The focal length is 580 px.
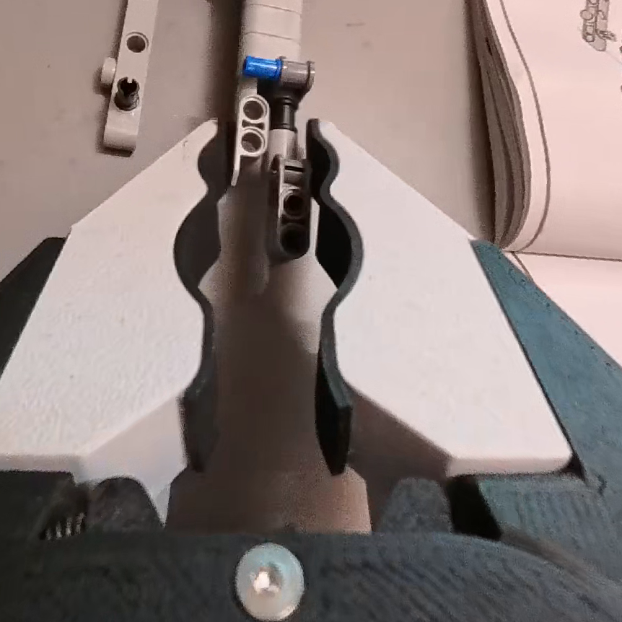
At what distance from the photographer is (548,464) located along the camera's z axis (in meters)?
0.07

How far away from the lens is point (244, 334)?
148 millimetres

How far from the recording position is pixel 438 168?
0.17 m

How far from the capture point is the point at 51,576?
55 mm

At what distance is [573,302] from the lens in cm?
16.8
